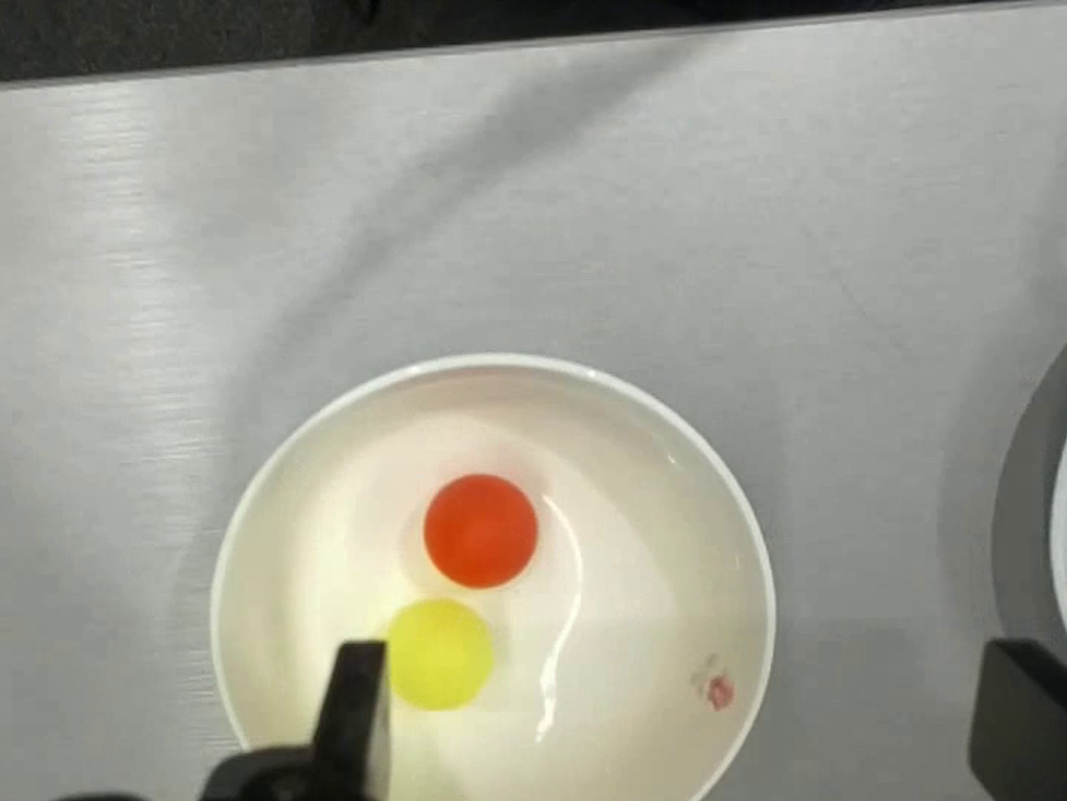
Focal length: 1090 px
<question>will need to grip the orange ball at (479, 521), how wide is it
A. 0.2 in
B. 1.5 in
C. 0.8 in
D. 0.5 in</question>
<answer>B</answer>
<question>Give me the depth of the orange ball at (479, 521).
A. 14.6 in
B. 6.8 in</question>
<answer>A</answer>
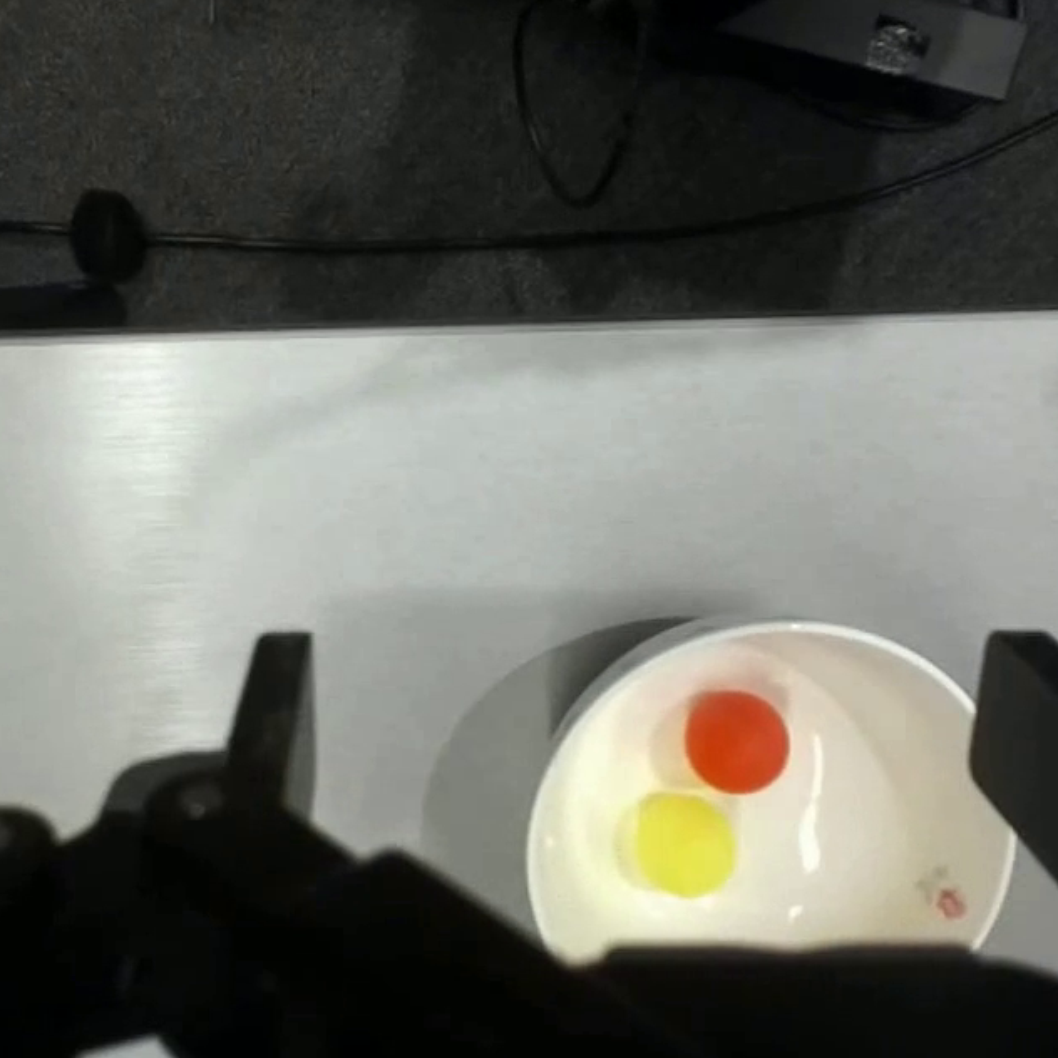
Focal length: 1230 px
<question>will need to grip the yellow ball at (683, 849), how wide is it
A. 3.0 in
B. 1.7 in</question>
<answer>B</answer>
<question>Give me the depth of the yellow ball at (683, 849).
A. 10.0 in
B. 37.3 in
C. 5.2 in
D. 19.4 in</question>
<answer>D</answer>
